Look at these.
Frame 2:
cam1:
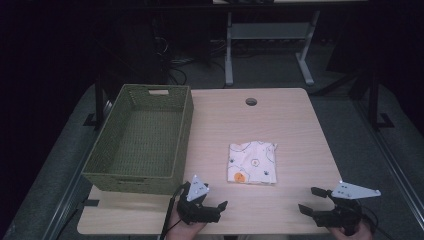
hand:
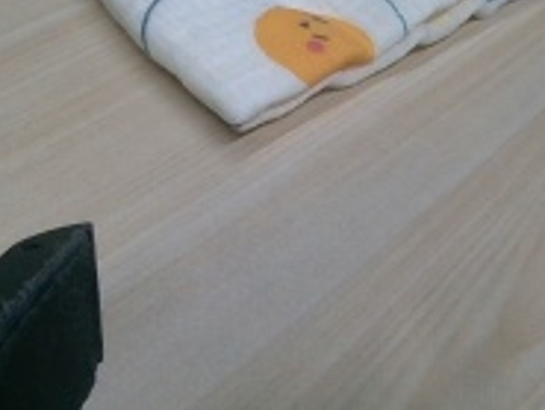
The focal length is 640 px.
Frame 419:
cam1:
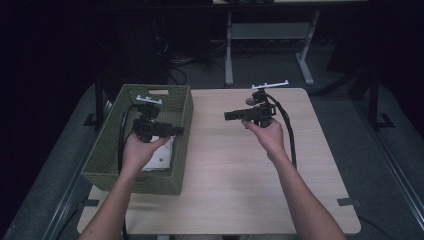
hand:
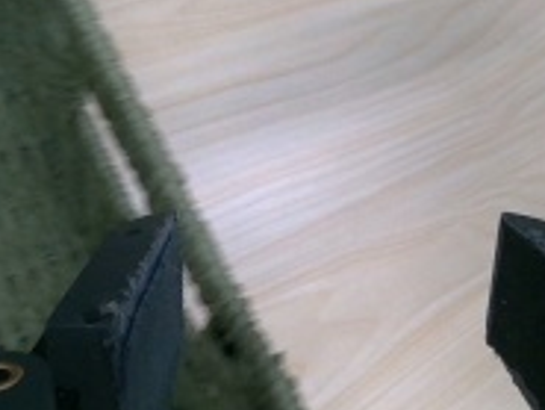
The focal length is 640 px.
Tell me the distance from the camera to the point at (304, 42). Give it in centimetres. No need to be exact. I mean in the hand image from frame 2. The point at (304, 42) is at a depth of 18 centimeters.
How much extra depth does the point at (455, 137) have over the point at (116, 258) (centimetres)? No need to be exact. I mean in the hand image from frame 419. The point at (455, 137) sits deeper in the scene than the point at (116, 258), by 26 centimeters.
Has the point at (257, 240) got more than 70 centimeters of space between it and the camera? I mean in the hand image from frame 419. no
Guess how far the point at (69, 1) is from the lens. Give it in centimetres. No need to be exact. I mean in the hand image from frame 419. The point at (69, 1) sits 17 centimeters from the camera.
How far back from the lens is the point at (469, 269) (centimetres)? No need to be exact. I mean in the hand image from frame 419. The distance from the camera to the point at (469, 269) comes out to 31 centimeters.
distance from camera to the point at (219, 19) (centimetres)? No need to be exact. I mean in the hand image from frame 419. The point at (219, 19) sits 34 centimeters from the camera.
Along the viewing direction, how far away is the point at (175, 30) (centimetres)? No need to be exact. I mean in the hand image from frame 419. Seen from the camera, the point at (175, 30) lies at a depth of 33 centimeters.
